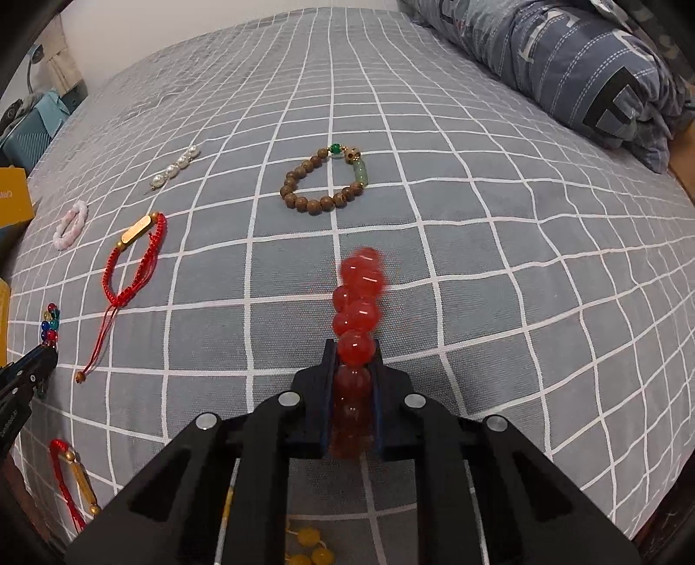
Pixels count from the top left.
farther item, the surface at column 472, row 292 vs the surface at column 387, row 121 ... The surface at column 387, row 121
closer to camera (the surface at column 357, row 102 vs the surface at column 228, row 319) ... The surface at column 228, row 319
the surface at column 391, row 57 z-depth ... 379 millimeters
